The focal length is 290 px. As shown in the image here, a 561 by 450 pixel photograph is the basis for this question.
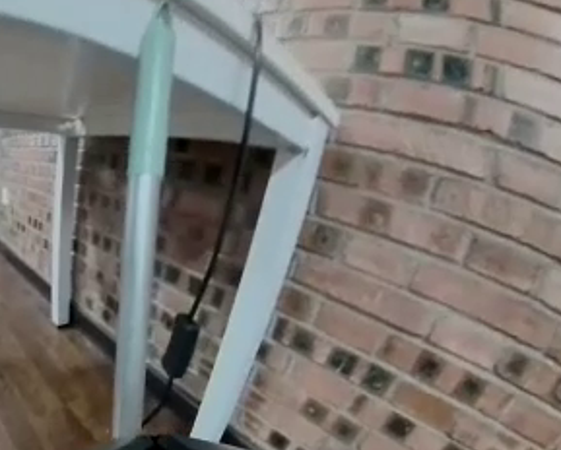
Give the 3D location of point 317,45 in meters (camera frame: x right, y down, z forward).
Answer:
(0.083, -0.316, 0.532)

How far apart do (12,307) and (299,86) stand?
1223mm

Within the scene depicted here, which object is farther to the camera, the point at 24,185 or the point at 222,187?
the point at 24,185

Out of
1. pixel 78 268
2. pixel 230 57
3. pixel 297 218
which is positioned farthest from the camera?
pixel 78 268

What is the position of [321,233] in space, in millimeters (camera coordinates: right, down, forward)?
(69, 14, 530)

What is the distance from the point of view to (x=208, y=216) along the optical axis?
2.020ft

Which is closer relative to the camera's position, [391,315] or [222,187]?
[391,315]

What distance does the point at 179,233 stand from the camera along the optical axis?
0.646 meters

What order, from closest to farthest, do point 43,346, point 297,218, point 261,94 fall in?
point 261,94 < point 297,218 < point 43,346

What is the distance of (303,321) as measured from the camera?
0.535 m

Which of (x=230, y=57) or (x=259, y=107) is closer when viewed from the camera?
(x=230, y=57)

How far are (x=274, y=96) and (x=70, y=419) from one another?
78.4 cm

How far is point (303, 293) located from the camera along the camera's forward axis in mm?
537

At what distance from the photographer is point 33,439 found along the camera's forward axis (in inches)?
14.52

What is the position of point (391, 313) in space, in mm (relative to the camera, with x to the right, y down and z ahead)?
(182, 132, 482)

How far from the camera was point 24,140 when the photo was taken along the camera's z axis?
1.031 metres

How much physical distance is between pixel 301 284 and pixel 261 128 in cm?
29.3

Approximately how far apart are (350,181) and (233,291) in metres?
0.299

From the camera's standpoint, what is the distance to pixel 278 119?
0.343 metres

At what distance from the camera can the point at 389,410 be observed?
46.7 cm

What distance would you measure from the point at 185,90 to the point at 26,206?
4.371 feet

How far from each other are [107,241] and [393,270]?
72.2 cm

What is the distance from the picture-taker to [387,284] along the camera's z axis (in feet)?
1.602
